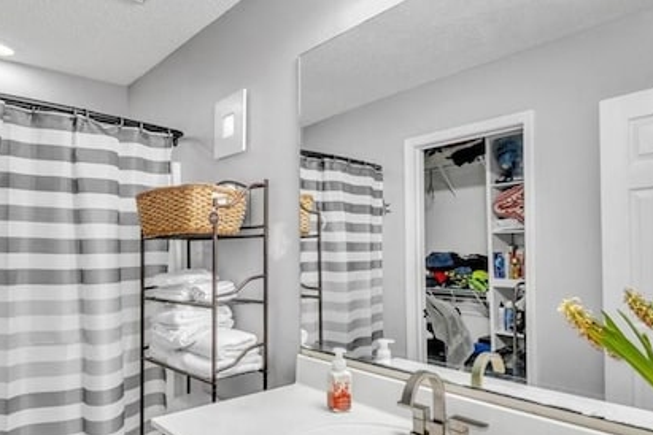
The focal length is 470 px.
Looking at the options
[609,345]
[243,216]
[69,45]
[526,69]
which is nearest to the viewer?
[609,345]

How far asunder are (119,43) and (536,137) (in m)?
1.89

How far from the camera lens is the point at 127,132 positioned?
6.64 feet

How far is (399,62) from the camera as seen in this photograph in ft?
4.40

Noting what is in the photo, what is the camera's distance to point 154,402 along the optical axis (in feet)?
6.67

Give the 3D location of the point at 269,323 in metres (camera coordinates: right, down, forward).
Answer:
(-0.21, 0.38, 1.64)

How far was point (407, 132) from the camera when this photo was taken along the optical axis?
1291 mm

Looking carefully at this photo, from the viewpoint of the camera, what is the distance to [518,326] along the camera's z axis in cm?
105

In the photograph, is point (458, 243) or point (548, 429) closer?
point (548, 429)

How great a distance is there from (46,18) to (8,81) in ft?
2.10

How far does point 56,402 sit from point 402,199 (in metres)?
1.58

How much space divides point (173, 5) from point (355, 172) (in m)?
1.07

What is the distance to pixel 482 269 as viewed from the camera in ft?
3.69

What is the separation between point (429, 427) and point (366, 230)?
1.87ft

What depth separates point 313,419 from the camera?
1185 millimetres

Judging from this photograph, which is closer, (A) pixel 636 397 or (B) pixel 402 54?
(A) pixel 636 397

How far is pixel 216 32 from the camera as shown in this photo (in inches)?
78.3

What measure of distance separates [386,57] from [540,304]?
2.56 feet

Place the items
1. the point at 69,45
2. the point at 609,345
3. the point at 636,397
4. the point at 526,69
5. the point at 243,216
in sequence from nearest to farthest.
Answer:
the point at 609,345 → the point at 636,397 → the point at 526,69 → the point at 243,216 → the point at 69,45

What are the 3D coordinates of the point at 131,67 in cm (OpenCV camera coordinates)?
(-102, -78, 244)

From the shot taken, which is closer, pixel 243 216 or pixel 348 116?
pixel 348 116

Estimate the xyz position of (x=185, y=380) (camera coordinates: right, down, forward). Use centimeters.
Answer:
(-65, 74, 205)

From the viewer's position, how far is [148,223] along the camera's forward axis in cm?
170
